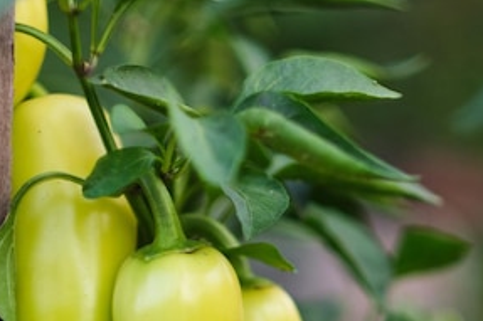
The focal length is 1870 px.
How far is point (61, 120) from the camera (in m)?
0.638
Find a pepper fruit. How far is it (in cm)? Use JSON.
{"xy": [66, 279], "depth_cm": 61.6}
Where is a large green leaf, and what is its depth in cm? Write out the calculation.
Location: (313, 79)
Edge pixels: (248, 78), (398, 93)
Span in the image = √((398 - 248)² + (93 - 78)²) = 151 px
Real span ≈ 5.0 cm
Depth = focal length × real span / span in the image = 1870 × 5.0 / 151 = 61.9 cm
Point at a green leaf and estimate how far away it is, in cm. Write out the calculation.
Location: (323, 152)
Edge pixels: (243, 106), (431, 200)
Span in the image = √((431 - 243)² + (200 - 106)²) = 210 px
Real span ≈ 7.0 cm
Depth = focal length × real span / span in the image = 1870 × 7.0 / 210 = 62.3 cm
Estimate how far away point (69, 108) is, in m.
0.641
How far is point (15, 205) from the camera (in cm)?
60.6
